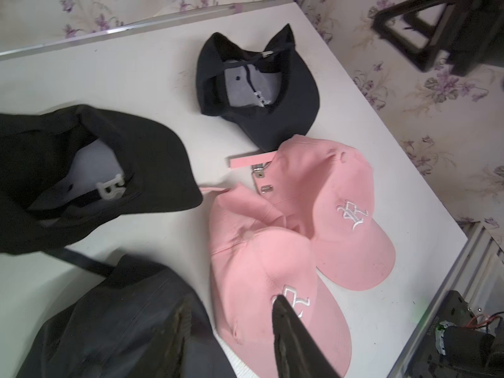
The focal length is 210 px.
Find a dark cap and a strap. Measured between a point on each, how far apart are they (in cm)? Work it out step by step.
Dark cap: pixel (254, 88), depth ≈ 42.7 cm
Strap: pixel (263, 158), depth ≈ 37.9 cm
Gap across the image ≈ 13.8 cm
Depth gap = 42.7 - 37.9 = 4.8 cm
Straight-line distance = sqrt(gap across the image^2 + depth gap^2) = sqrt(13.8^2 + 4.8^2) = 14.6 cm
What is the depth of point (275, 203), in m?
0.365
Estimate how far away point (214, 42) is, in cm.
33.4
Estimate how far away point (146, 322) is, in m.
0.204
